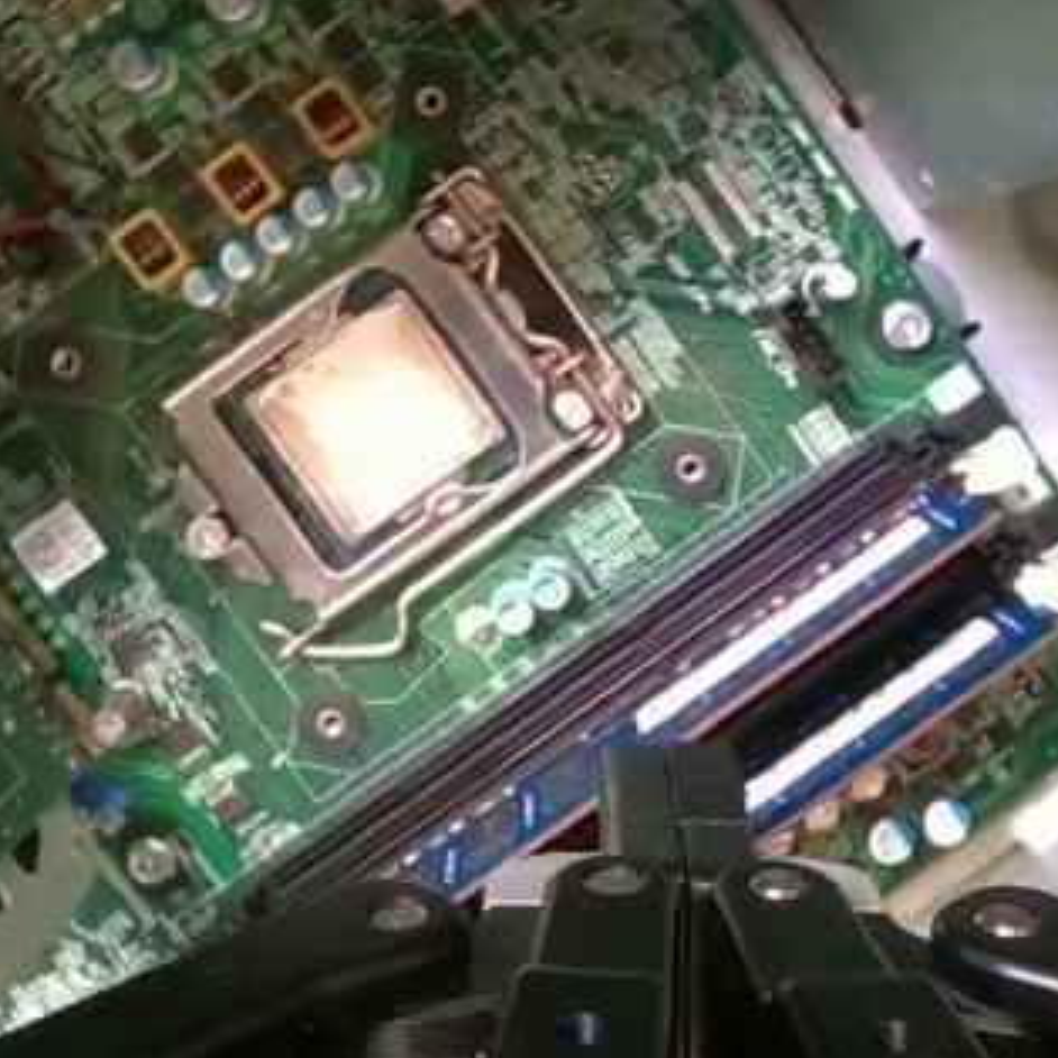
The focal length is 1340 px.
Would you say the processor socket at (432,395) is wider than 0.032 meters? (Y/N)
Y

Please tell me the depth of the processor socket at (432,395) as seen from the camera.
21.9 centimeters

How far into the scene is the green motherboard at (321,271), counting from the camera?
22.0 centimeters

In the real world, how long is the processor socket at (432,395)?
7.2 centimeters

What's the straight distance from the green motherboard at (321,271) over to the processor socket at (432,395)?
2.8 centimeters

